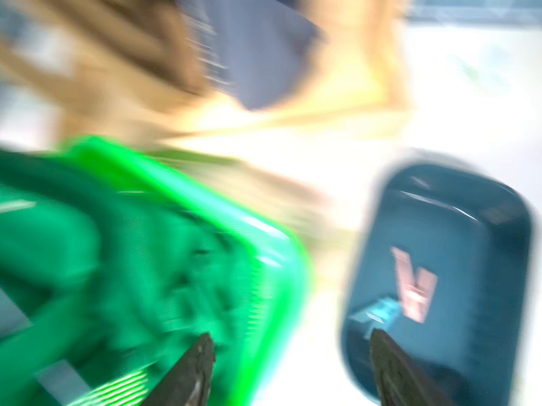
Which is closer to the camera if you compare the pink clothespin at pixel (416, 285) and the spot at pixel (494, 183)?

the spot at pixel (494, 183)

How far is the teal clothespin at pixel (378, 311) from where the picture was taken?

roughly 27.2 cm

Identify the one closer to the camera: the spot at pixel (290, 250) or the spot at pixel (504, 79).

the spot at pixel (290, 250)

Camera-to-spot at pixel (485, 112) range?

roughly 32.2 cm

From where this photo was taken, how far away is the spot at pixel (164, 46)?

roughly 34.3 cm

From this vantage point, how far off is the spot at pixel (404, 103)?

roughly 29.4 cm

